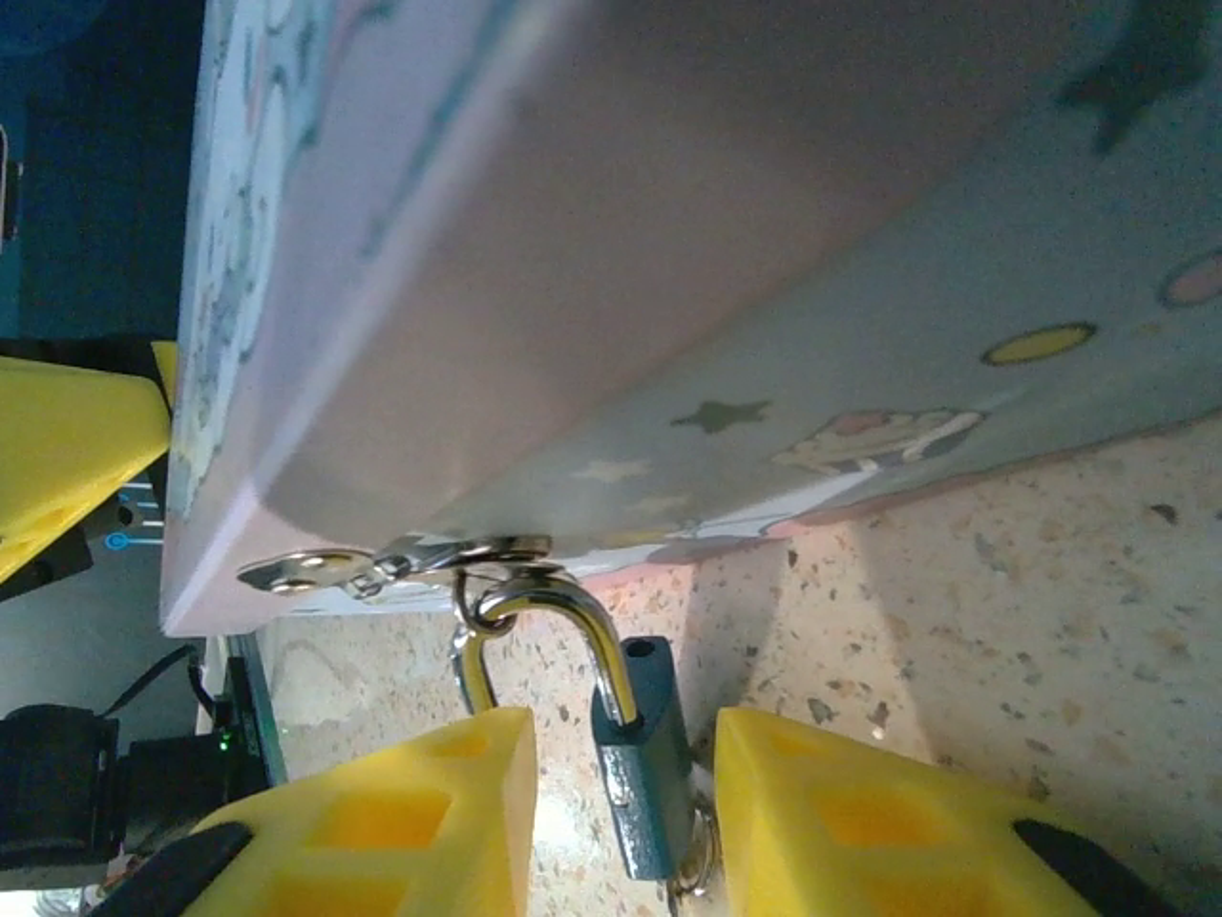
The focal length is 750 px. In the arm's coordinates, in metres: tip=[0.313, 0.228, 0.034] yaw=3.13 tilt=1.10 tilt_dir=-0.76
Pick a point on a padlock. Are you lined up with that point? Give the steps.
Padlock: at (642, 755)
Spot straight below the gripper: (648, 741)
Gap right in the picture ≈ -0.003 m
Gap up in the picture ≈ -0.002 m
Picture right, in the arm's axes = (cos(yaw), sin(yaw)) = (cos(3.13), sin(3.13)) = (-1.000, 0.012)
Picture up, in the arm's axes = (-sin(yaw), cos(yaw)) = (-0.012, -1.000)
Move = gap right · picture right + gap up · picture up = -0.003 · (-1.000, 0.012) + (-0.002) · (-0.012, -1.000) = (0.003, 0.002) m
Goal = tip + move = (0.313, 0.228) + (0.003, 0.002) = (0.316, 0.230) m
Length of the move = √(0.003² + 0.002²) = 0.004 m
Lined up (within 0.02 m)? 0.004 < 0.02, so yes
